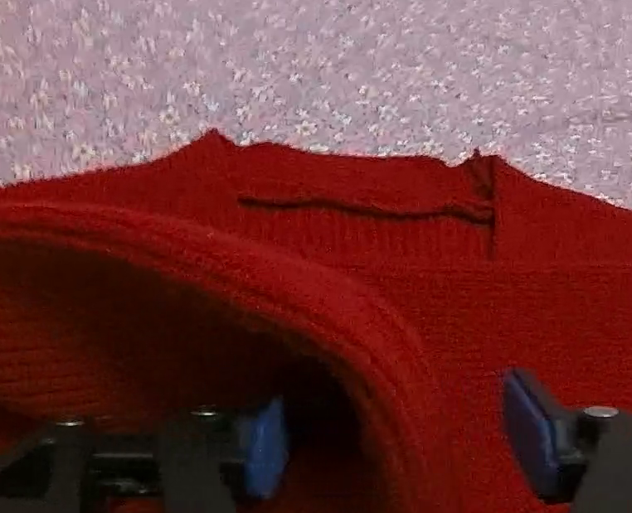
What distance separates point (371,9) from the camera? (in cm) ~39.5 centimeters
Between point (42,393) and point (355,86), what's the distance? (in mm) ~265 millimeters
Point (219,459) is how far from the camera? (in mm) ~91 millimeters
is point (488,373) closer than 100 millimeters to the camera No
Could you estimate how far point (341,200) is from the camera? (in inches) ~11.2 inches
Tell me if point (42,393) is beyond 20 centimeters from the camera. No
